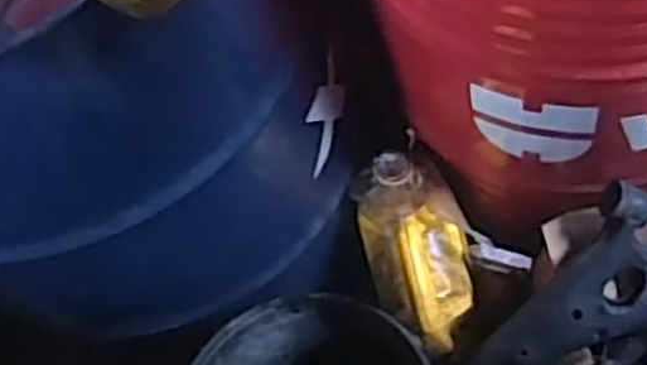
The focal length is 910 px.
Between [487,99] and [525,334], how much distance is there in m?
0.312

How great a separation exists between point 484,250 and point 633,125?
11.69 inches

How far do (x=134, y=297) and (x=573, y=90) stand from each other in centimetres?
57.7

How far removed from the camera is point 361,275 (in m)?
1.178

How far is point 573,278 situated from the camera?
1079 mm

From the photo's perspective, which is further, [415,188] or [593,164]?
[415,188]

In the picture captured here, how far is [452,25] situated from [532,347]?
0.437 meters

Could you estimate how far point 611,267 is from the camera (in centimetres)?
107.8

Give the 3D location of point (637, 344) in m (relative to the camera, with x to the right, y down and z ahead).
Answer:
(0.386, 0.202, 1.083)

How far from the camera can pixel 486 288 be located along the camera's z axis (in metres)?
1.218

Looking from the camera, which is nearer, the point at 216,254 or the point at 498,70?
the point at 498,70

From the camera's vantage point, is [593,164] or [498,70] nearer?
[498,70]

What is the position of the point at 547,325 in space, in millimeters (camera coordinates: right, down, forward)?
(274, 176, 1093)

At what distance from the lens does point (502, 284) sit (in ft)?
3.939

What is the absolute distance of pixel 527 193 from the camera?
46.03 inches

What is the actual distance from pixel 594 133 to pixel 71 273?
618mm

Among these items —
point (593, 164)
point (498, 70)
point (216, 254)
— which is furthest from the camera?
point (216, 254)

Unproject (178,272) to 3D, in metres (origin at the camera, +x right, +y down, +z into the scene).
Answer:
(-0.168, 0.107, 1.149)

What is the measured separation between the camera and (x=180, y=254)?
1143mm

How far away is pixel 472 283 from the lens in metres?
1.213

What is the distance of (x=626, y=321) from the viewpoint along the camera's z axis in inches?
42.71

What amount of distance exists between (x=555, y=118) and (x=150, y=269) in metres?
0.513

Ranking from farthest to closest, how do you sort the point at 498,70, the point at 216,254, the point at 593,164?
1. the point at 216,254
2. the point at 593,164
3. the point at 498,70
